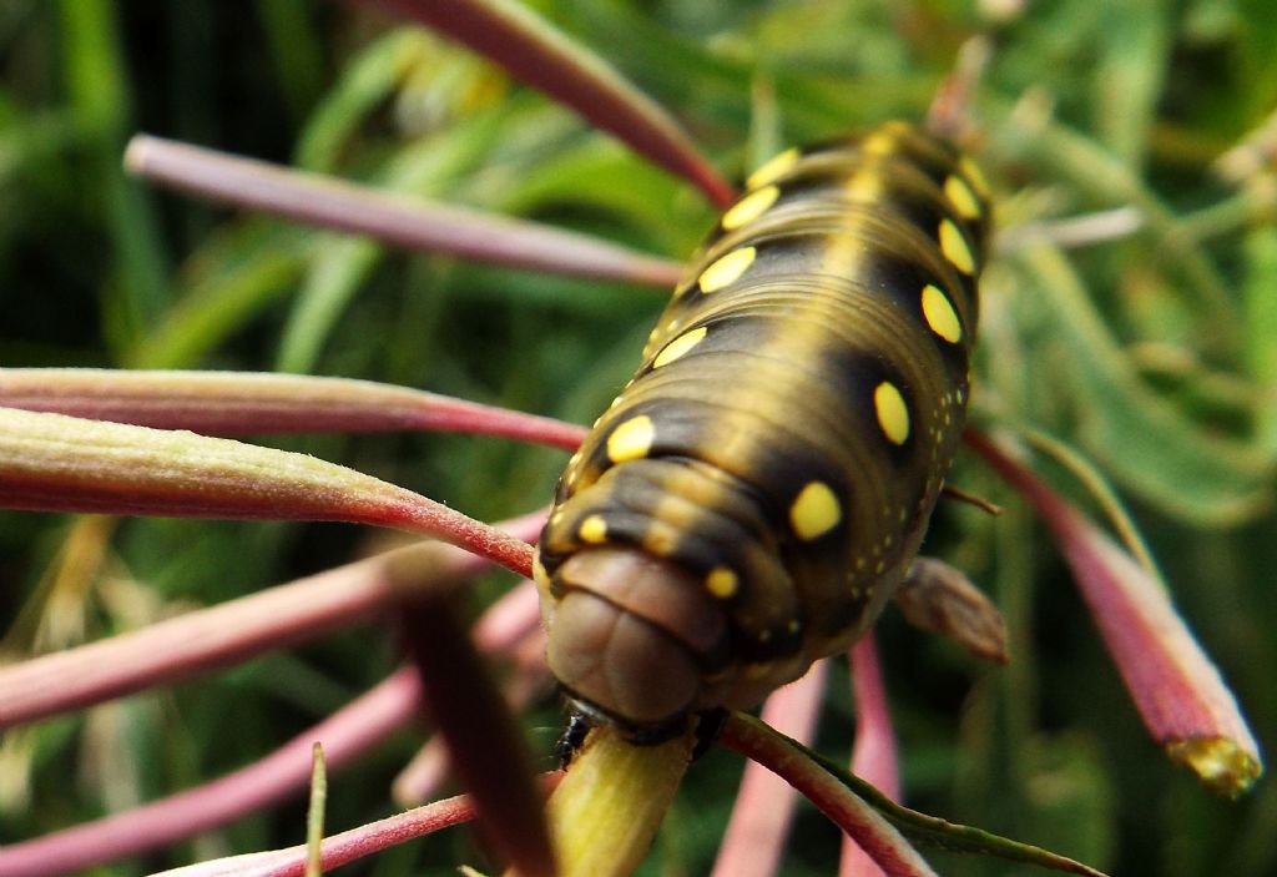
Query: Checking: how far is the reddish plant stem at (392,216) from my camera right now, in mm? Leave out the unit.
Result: 85
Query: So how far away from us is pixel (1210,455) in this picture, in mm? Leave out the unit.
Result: 92
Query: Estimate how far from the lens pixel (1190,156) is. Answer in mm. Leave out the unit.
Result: 112
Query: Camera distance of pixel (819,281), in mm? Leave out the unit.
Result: 59
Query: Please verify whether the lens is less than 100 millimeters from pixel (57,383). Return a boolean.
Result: True
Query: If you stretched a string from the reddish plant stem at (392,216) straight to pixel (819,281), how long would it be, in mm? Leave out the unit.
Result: 31
